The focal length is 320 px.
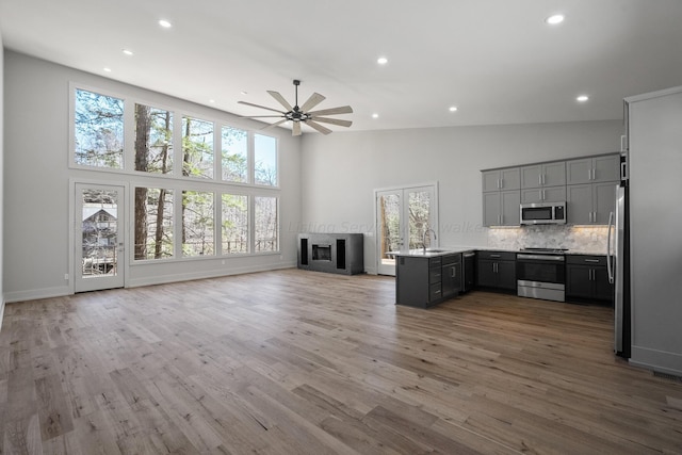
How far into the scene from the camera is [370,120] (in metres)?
7.09

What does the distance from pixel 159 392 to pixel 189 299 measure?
320cm

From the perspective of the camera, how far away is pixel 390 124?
7242 millimetres

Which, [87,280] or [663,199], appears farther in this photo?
[87,280]

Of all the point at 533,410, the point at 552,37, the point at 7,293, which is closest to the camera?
the point at 533,410

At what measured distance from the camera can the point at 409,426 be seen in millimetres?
1894

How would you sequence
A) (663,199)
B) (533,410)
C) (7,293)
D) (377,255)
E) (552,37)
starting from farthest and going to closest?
(377,255) > (7,293) > (552,37) > (663,199) > (533,410)

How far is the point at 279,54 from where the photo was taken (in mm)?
4395

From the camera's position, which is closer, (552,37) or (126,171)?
(552,37)

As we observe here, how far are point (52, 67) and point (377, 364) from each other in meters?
7.38

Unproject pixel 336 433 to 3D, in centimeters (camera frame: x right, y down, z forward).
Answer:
(-3, 118, 184)

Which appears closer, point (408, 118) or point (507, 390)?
point (507, 390)

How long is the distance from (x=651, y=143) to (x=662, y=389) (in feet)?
6.35

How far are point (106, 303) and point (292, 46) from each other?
4.85 m

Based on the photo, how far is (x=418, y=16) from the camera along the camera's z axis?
10.2 feet

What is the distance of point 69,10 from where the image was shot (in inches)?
158

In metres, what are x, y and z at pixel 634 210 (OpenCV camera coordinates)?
(2.53, -0.15, 2.75)

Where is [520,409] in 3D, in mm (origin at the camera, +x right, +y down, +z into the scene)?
(1160, 1177, 2064)

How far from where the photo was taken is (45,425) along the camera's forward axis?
6.33ft

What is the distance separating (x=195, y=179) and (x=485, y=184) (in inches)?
252

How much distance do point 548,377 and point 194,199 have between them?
24.4 feet

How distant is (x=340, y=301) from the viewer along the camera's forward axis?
5.22 m

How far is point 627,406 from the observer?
6.88 feet
